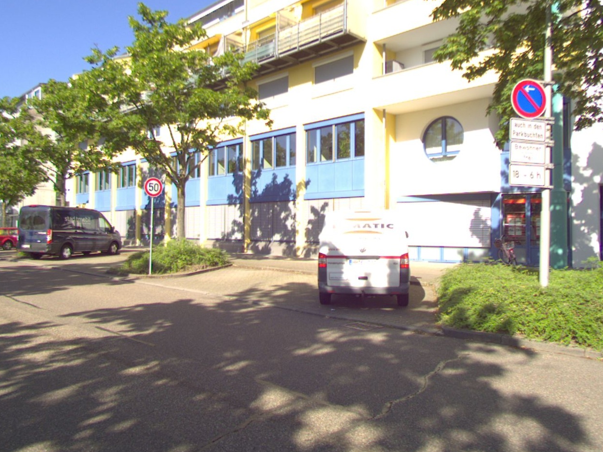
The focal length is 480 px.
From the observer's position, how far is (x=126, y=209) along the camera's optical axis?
35.2m

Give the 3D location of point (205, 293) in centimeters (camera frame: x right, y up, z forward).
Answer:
(-230, -157, 1160)

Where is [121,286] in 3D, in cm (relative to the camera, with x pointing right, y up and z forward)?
(-482, -158, 1289)

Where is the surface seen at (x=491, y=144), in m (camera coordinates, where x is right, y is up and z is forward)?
(7.23, 3.01, 18.54)

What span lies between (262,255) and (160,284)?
10.3m

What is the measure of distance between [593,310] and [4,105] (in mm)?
27495

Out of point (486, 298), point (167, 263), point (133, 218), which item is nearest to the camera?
point (486, 298)

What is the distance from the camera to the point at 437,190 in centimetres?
1988

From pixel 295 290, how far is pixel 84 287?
567 cm

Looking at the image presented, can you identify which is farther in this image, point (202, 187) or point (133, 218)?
point (133, 218)

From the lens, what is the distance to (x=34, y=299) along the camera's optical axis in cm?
1023

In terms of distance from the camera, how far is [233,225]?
2658 cm

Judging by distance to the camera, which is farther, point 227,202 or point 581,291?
point 227,202

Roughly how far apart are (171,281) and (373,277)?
7.24 metres

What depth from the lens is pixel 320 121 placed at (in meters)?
22.0

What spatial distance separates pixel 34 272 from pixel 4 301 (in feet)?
24.4

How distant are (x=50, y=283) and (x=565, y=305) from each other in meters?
12.5

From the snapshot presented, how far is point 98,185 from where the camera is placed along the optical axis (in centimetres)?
3899

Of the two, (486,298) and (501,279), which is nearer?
(486,298)

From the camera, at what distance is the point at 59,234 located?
22058 mm

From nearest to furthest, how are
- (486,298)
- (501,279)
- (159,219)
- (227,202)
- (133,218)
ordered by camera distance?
1. (486,298)
2. (501,279)
3. (227,202)
4. (159,219)
5. (133,218)

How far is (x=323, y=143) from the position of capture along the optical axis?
79.5 feet

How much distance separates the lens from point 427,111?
66.4 ft
